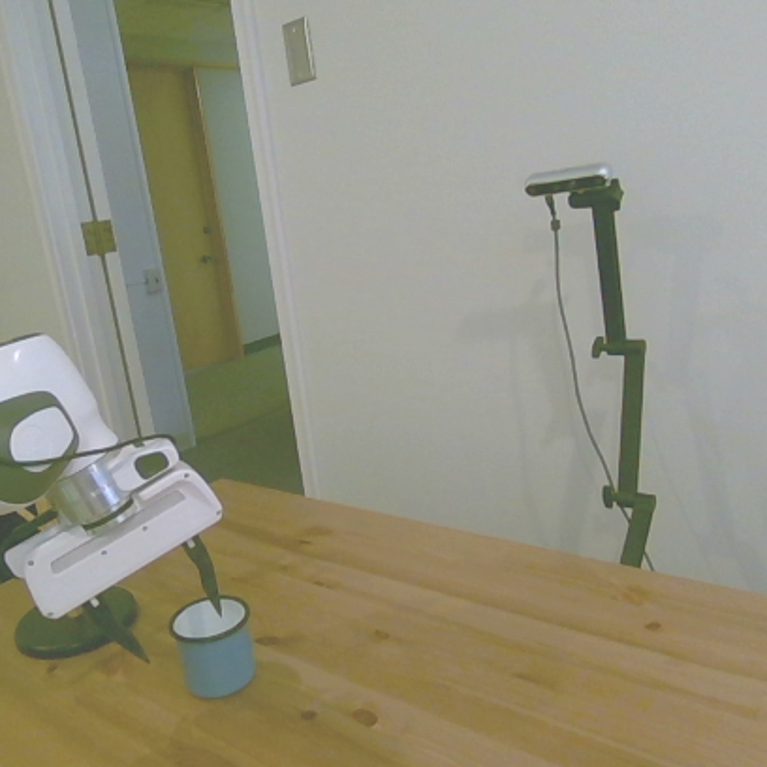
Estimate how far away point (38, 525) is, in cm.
70.8
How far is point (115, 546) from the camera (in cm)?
72.6
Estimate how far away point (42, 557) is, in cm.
70.1
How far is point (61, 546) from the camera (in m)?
0.706
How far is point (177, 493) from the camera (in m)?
0.746
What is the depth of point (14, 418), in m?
0.597
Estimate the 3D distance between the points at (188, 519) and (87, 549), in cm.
10.1
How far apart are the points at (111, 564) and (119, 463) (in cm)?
10.6
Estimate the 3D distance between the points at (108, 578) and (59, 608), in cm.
5.2
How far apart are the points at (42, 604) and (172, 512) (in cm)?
14.6
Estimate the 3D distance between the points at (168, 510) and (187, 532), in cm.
3.1
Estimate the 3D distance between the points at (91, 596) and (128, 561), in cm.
5.0
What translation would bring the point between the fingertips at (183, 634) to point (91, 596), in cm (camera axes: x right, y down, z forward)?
-8.0, -5.4, -5.2
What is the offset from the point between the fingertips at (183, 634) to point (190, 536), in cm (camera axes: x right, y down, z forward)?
1.2, -10.7, -2.0
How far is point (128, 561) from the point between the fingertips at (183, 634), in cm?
11.0
